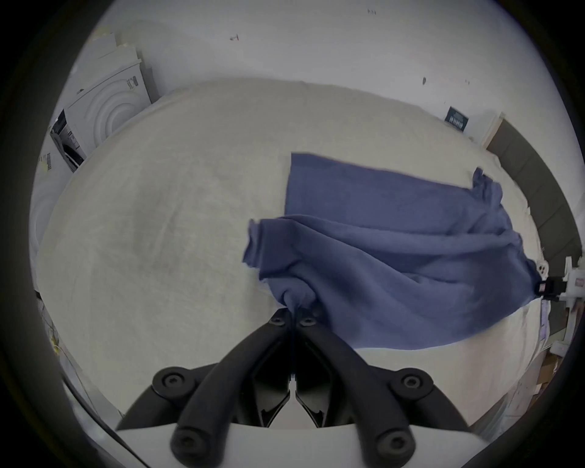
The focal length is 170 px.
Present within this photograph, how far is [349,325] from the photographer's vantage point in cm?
13.8

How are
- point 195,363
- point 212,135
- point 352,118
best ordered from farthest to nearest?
1. point 352,118
2. point 212,135
3. point 195,363

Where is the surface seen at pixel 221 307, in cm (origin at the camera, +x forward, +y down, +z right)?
(15.0, 7.1, -7.0)

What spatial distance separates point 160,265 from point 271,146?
243 mm

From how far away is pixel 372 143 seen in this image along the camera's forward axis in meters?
0.294

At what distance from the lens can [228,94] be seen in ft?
1.470

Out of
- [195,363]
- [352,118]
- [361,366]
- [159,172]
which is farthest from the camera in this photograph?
[352,118]

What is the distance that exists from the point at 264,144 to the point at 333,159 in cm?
11.9

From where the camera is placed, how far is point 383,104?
0.484m

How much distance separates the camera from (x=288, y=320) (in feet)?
0.309

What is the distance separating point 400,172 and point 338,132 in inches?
5.81

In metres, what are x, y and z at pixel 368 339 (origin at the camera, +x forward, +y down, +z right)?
(0.136, 0.101, 0.072)

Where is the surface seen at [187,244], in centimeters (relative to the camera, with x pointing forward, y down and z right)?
(17.7, 1.2, -12.3)

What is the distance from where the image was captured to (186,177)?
227 mm

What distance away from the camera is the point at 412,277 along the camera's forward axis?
0.159 meters

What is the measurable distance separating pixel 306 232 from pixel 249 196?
0.311 ft

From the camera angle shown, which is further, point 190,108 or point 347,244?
point 190,108

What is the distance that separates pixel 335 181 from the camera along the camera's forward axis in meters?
0.225

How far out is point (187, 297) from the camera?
0.150 m

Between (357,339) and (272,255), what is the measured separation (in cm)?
11.5

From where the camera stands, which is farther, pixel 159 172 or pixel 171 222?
pixel 159 172

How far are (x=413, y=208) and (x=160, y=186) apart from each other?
39.5 cm
